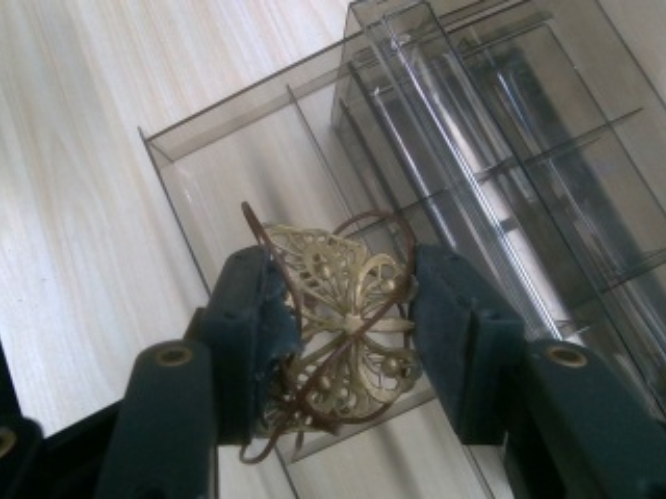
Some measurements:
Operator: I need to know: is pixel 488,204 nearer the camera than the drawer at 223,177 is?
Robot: Yes.
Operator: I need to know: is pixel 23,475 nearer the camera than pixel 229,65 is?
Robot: Yes.
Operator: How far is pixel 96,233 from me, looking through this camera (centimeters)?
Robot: 26
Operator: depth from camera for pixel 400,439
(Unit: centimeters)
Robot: 25
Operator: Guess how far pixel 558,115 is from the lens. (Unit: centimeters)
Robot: 29
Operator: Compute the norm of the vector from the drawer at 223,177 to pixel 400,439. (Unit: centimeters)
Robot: 18
